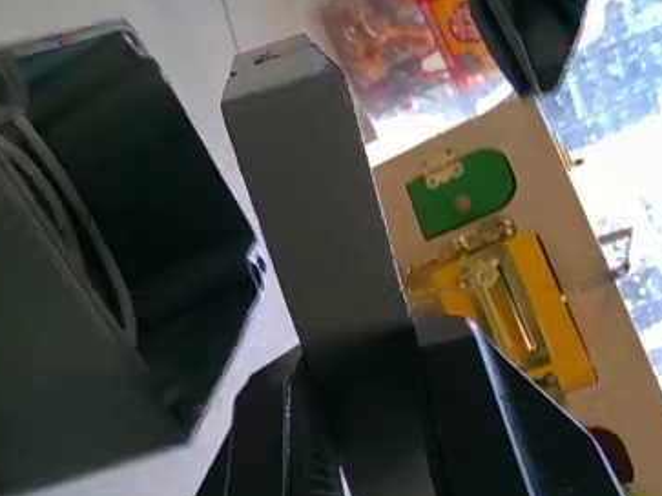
Distance, the lid at (x=312, y=190) to the point at (x=194, y=141)? Give it in centimetres. Digits only.
10.6
Which one's further back, the lid at (x=312, y=190) or the point at (x=0, y=458)?
point at (x=0, y=458)
Depth to the point at (x=155, y=128), please. Give it in centimetres. Digits only.
17.6
Depth reading at the point at (x=194, y=141)? Give it in centimetres. Digits only.
18.1
Estimate how far from the lens the point at (x=72, y=53) is. Give it in centimetres. Digits only.
14.4
distance from camera to the point at (x=440, y=361)? Give it in centimetres. Digits only.
7.8
